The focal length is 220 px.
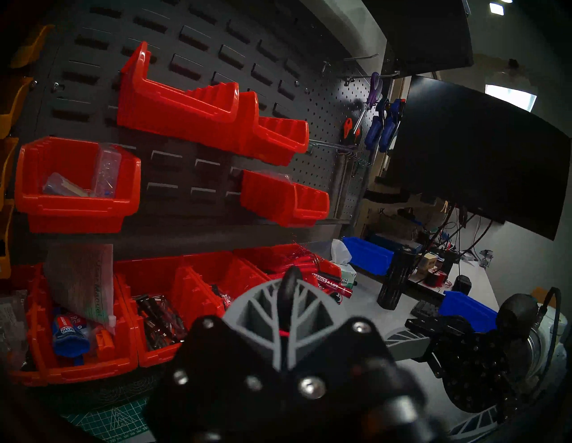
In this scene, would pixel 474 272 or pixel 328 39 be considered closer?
pixel 328 39

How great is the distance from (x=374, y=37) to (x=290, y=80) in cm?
71.7

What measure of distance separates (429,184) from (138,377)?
0.828 meters

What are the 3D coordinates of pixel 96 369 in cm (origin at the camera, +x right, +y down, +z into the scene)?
(-18.5, 14.4, 16.3)

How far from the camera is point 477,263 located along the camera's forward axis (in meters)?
1.659

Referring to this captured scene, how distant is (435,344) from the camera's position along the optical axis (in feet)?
0.633

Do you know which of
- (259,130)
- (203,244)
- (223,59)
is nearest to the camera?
(259,130)

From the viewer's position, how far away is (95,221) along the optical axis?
167mm

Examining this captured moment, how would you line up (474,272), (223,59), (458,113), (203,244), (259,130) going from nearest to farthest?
(259,130) < (223,59) < (203,244) < (458,113) < (474,272)

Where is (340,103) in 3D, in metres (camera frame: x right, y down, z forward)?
(0.162, -0.346, 0.603)

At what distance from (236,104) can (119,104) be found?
17.7 cm

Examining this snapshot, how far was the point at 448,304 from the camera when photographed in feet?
2.089

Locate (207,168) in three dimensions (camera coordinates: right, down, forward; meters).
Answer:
(-0.141, -0.098, 0.383)

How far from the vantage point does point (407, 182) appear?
2.145 feet

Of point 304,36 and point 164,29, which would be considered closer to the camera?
point 164,29

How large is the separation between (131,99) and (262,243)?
42.8 centimetres

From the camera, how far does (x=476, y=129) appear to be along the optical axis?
0.537 m

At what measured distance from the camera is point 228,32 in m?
0.322

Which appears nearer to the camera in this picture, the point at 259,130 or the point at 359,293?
the point at 259,130

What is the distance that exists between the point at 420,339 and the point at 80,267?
0.372 m

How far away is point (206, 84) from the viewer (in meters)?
0.333

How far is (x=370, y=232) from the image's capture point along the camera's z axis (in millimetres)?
1253
